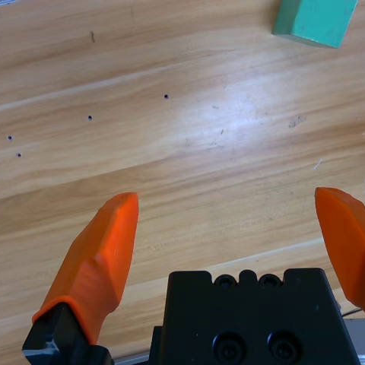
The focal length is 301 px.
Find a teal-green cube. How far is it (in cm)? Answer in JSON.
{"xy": [314, 21], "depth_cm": 20.4}
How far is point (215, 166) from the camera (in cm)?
28.8
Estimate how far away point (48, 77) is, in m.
0.235
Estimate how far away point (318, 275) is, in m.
0.078
